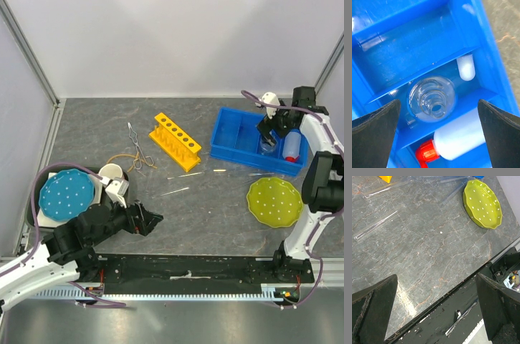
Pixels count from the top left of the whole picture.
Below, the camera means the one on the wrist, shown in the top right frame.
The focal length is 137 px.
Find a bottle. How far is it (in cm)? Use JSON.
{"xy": [462, 134], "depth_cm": 22.0}
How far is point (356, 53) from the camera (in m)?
0.21
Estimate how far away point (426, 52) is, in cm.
23.8
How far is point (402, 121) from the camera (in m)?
0.25
